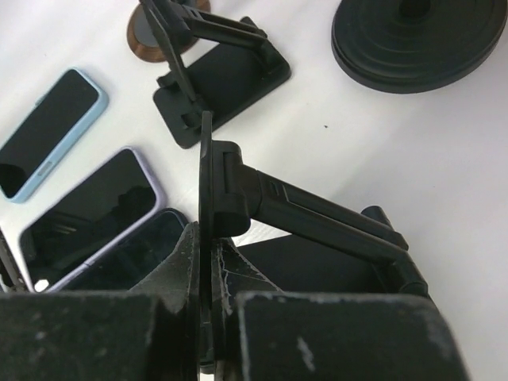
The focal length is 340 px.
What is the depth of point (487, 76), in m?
0.230
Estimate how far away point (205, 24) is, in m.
0.230
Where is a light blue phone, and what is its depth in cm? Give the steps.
Location: (68, 109)
Edges: (0, 187), (92, 81)
Apparent size = sqrt((92 - 0)**2 + (187 - 81)**2) = 140 px
Real size ~ 14.8 cm
Distance from the camera = focal length * real size / apparent size = 340 * 14.8 / 140 = 35.9 cm
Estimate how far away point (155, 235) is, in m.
0.277
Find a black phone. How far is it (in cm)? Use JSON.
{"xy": [120, 269], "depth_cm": 28.0}
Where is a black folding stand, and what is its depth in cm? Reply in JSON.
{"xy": [236, 73], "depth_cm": 29.5}
